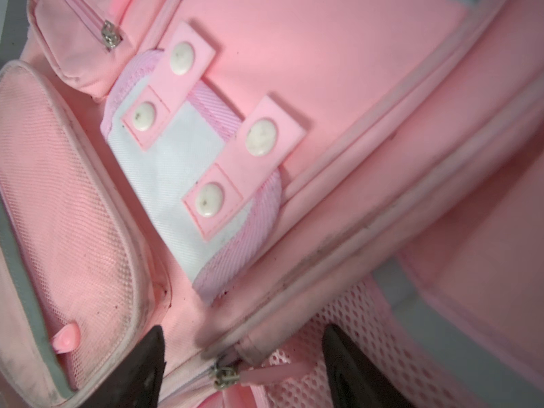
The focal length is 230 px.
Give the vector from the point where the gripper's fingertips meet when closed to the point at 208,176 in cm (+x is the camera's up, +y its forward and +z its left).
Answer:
(6.2, 0.1, 1.6)

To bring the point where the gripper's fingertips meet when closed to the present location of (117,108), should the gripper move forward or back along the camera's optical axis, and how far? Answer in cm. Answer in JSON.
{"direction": "forward", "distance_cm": 2.4}

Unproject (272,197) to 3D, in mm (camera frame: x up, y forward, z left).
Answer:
(2, 83, 0)

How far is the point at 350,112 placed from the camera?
0.078m

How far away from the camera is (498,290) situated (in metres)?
0.072

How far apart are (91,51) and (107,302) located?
13.5 centimetres

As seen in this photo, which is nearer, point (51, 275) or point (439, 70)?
point (439, 70)

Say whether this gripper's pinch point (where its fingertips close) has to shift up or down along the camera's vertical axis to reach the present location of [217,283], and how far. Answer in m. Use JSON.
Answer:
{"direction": "up", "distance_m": 0.021}

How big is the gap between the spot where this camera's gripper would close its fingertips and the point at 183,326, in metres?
0.036

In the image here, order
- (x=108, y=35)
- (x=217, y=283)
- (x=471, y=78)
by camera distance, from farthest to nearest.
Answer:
(x=108, y=35)
(x=217, y=283)
(x=471, y=78)

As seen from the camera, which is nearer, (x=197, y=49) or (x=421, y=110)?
(x=421, y=110)

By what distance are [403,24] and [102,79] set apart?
0.148 meters

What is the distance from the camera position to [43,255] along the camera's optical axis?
0.427 feet

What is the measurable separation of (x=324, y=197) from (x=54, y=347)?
0.558 feet

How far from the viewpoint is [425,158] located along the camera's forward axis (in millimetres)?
70

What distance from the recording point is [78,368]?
11.5cm

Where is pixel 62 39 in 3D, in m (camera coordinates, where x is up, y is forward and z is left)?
(0.097, 0.131, 0.132)

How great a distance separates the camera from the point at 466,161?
0.220 ft

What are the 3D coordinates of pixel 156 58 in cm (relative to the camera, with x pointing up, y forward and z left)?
(6.8, 10.8, 5.7)

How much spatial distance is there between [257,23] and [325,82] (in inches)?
1.59

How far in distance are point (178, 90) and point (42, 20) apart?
0.130 meters

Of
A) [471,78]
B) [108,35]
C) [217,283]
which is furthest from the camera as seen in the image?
[108,35]

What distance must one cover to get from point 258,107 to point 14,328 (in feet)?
0.658

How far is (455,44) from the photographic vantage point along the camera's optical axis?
70 millimetres

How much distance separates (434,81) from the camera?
6.9 centimetres

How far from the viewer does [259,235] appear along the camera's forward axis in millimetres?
83
